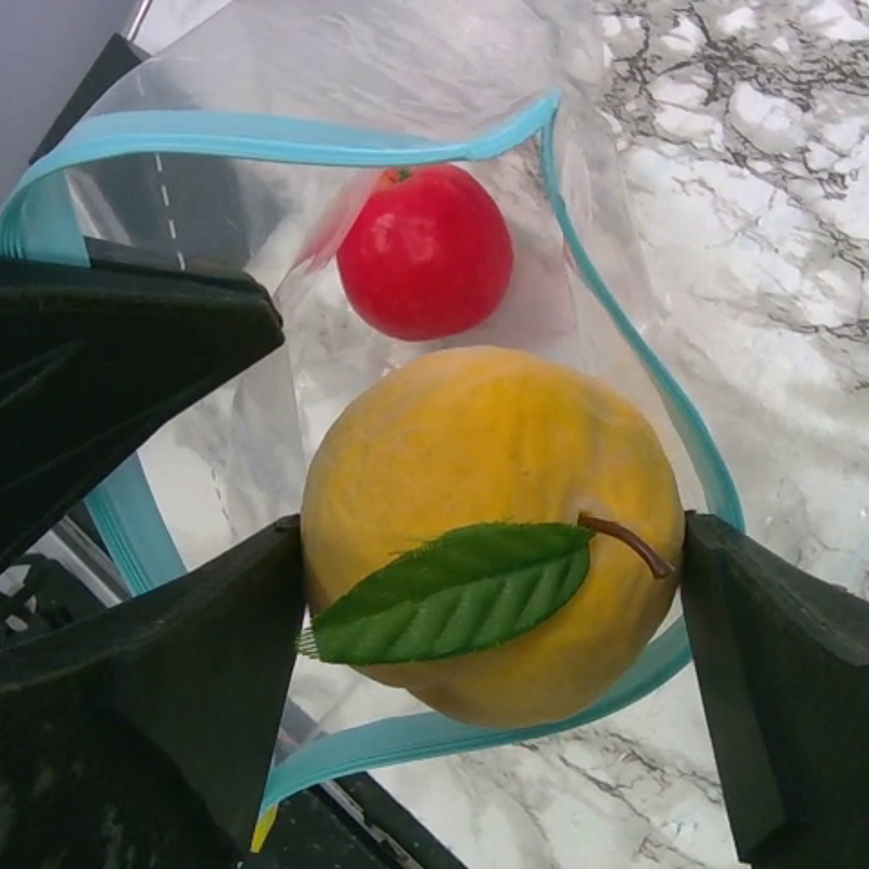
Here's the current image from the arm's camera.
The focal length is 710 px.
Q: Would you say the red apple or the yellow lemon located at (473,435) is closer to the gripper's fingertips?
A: The yellow lemon.
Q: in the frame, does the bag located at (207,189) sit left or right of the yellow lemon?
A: Left.
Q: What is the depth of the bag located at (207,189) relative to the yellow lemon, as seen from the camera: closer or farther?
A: Farther.
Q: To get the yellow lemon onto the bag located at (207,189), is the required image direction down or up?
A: Up.
